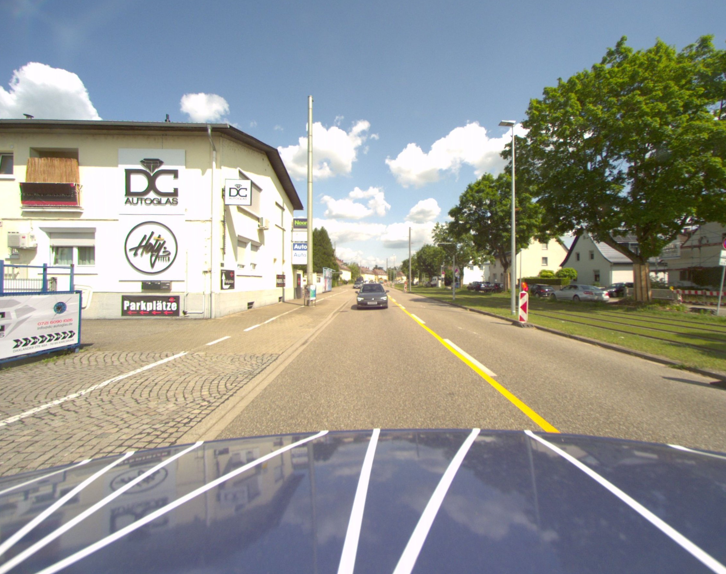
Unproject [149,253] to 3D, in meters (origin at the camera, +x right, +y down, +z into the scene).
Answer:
(-8.08, -1.28, 11.62)

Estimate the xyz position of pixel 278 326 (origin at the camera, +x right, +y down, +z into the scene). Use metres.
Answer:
(-3.10, 1.46, 11.20)

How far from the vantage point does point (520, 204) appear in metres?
29.8

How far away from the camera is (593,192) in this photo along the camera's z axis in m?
15.1

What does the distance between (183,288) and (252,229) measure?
450 centimetres

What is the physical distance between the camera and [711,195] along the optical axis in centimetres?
1426

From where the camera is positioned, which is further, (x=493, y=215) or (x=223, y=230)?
(x=493, y=215)

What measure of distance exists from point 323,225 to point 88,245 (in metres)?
55.9

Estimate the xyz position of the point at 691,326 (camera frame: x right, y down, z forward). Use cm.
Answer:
(1214, 146, 1031)

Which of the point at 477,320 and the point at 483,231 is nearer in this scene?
the point at 477,320

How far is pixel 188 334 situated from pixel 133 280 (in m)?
4.57

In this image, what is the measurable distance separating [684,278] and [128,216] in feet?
136

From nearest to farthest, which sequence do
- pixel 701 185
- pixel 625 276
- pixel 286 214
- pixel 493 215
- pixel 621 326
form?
1. pixel 621 326
2. pixel 701 185
3. pixel 286 214
4. pixel 493 215
5. pixel 625 276

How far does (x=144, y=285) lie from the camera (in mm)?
11595

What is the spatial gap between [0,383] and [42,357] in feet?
2.73

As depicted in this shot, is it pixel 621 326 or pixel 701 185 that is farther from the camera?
pixel 701 185

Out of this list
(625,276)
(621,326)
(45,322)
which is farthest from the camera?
(625,276)

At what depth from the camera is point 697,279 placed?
22.6m

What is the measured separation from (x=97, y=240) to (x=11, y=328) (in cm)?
810

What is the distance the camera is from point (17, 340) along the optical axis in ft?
17.5

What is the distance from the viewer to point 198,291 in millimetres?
11699

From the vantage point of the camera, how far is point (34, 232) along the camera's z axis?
11.8 metres

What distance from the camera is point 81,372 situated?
556cm
